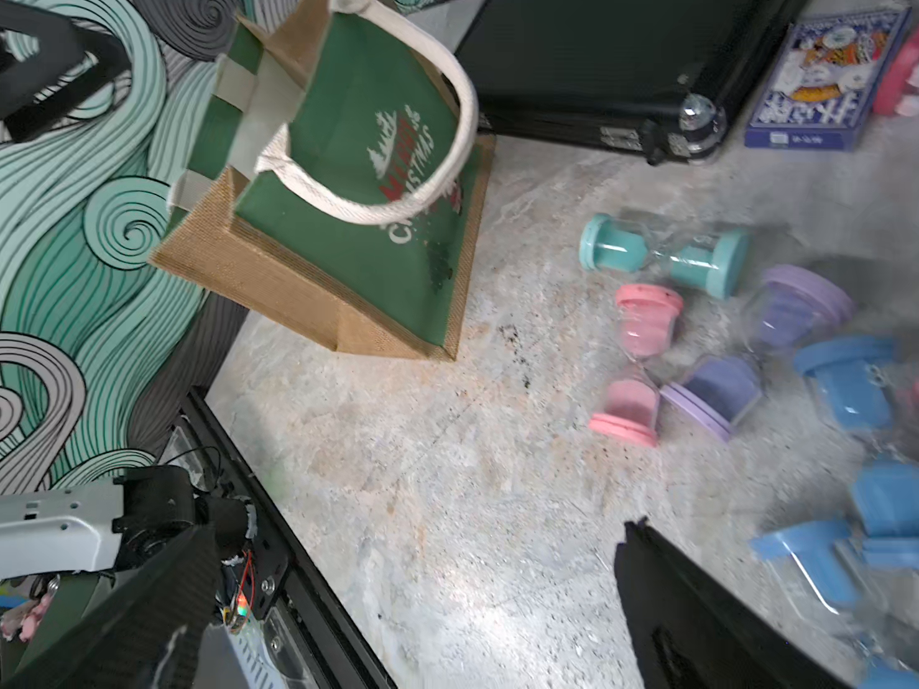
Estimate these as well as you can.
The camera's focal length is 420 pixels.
Prompt: Distance from the end of the fingers to the bag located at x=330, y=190, please. Measure in metres. A rough figure will do. Just the number.
Response: 0.24

